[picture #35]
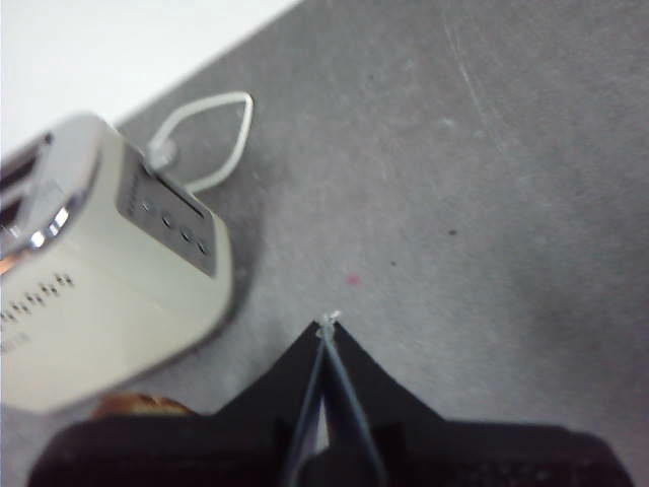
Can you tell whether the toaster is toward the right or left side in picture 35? left
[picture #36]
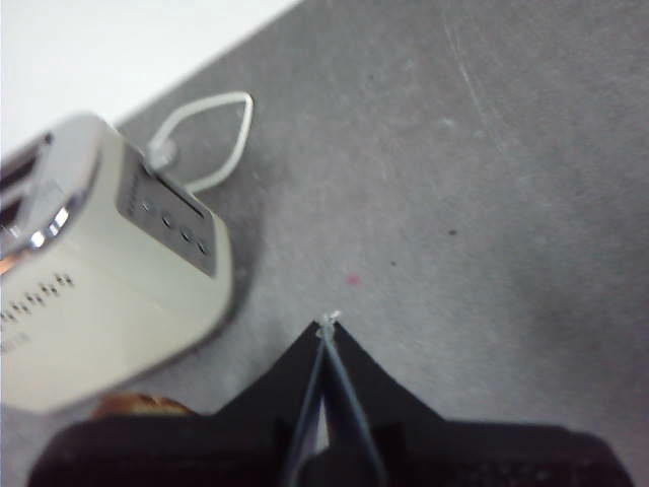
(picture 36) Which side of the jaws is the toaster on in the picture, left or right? left
